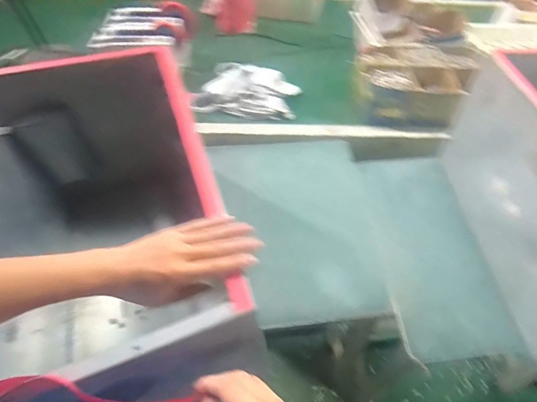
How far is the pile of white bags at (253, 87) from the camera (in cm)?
101.5
